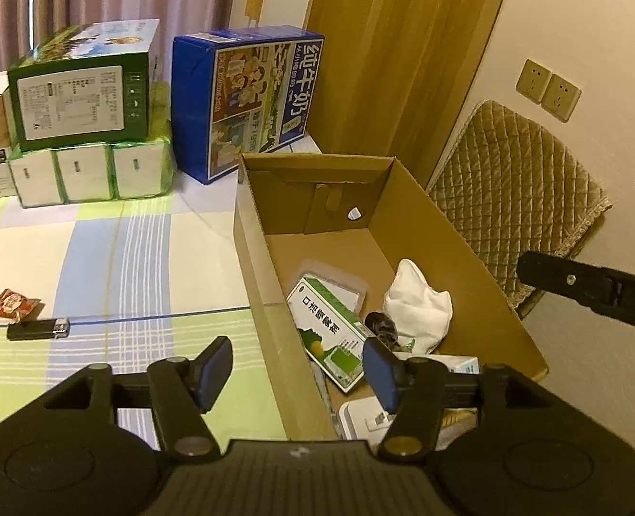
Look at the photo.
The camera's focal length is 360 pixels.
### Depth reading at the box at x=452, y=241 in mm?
382 mm

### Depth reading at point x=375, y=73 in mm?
726 mm

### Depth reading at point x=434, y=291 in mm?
393 mm

